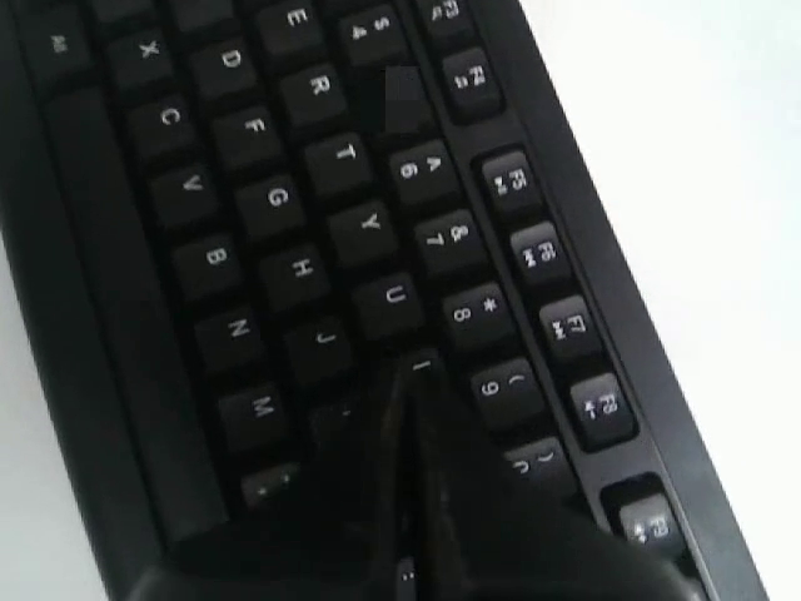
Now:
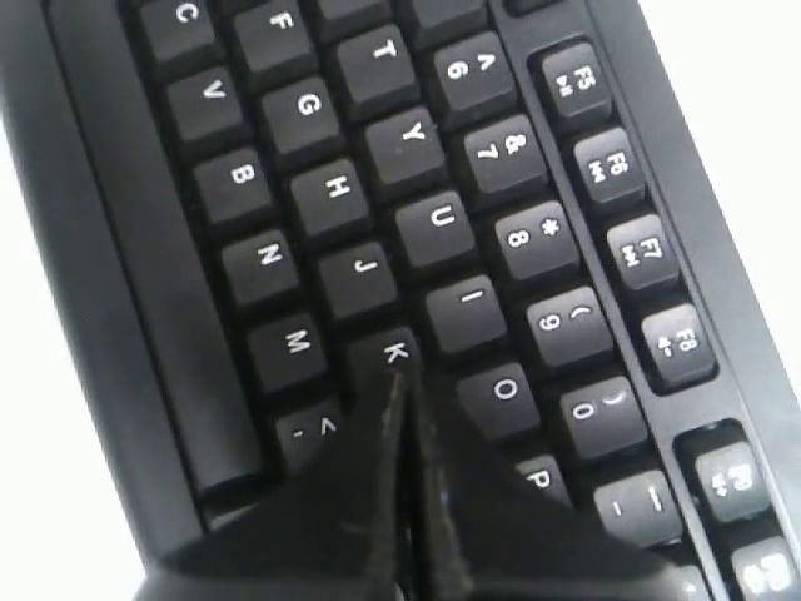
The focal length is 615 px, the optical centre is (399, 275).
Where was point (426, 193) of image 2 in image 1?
[380, 274]
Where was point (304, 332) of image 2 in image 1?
[268, 398]
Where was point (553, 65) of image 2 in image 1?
[491, 168]
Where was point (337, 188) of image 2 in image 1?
[304, 270]
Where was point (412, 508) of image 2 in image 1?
on the gripper
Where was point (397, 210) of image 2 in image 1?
[355, 289]
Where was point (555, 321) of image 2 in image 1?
[494, 387]
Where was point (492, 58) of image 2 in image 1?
[439, 161]
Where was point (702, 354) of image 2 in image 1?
[623, 416]
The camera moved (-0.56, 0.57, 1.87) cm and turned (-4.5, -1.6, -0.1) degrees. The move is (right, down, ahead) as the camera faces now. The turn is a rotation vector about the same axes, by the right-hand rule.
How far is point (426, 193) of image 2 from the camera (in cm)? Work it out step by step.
Match in image 1: (380, 274)
Lens distortion: small
With the camera's turn undone = (380, 274) rotated by (4.5, 1.6, 0.1) degrees = (397, 226)
Shift in y = 226 - 193 = 33 px
Pixels from centre = 226 - 275 = -49 px
Depth = (focal length * move down - pixels from centre * move ahead) / shift = (615 * 0.57 - (-49) * 1.87) / 33 = (350.55 - (-91.63)) / 33 = 442.18 / 33 = 13.4 cm
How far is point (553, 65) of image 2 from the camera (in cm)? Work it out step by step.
Match in image 1: (491, 168)
Lens distortion: small
With the camera's turn undone = (491, 168) rotated by (4.5, 1.6, 0.1) degrees = (511, 117)
Shift in y = 117 - 65 = 52 px
Pixels from centre = 117 - 275 = -158 px
Depth = (focal length * move down - pixels from centre * move ahead) / shift = (615 * 0.57 - (-158) * 1.87) / 52 = (350.55 - (-295.46)) / 52 = 646.01 / 52 = 12.4 cm
